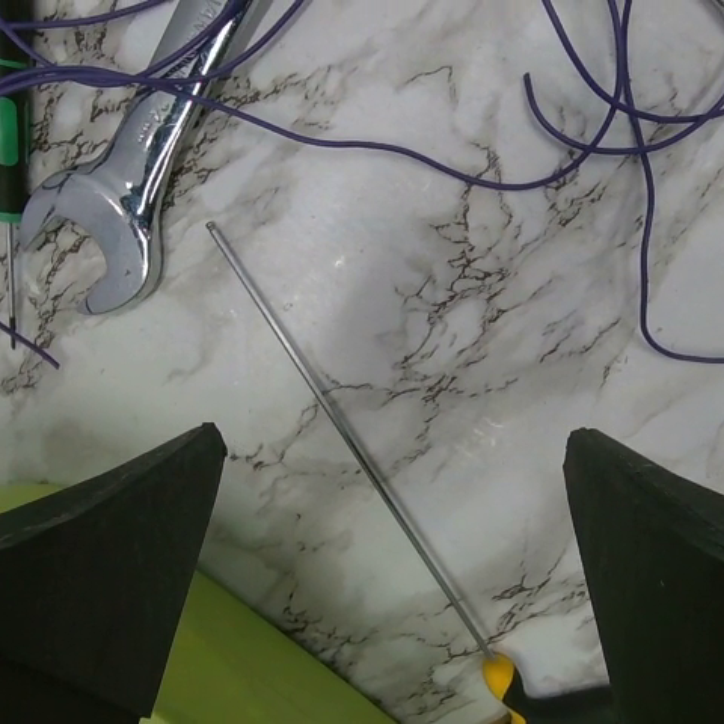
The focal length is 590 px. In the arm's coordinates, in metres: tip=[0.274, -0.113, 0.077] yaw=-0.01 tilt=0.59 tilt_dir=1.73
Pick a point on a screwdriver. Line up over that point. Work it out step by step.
Screwdriver: pixel (5, 119)
Going straight down, the gripper lands at: (422, 370)
Gap right in the image ≈ -0.132 m
Gap up in the image ≈ 0.084 m
Image right, in the arm's axes = (cos(yaw), sin(yaw)) = (cos(-0.01), sin(-0.01)) = (1.000, -0.010)
Image up, in the arm's axes = (-sin(yaw), cos(yaw)) = (0.010, 1.000)
Move = gap right * image right + gap up * image up = -0.132 * (1.000, -0.010) + 0.084 * (0.010, 1.000) = (-0.131, 0.085) m
Goal = tip + move = (0.274, -0.113) + (-0.131, 0.085) = (0.143, -0.028) m
Distance to move = sqrt((-0.131)^2 + 0.085^2) = 0.156 m
Lined up before the move (within 0.02 m)? 0.156 >= 0.02, so no
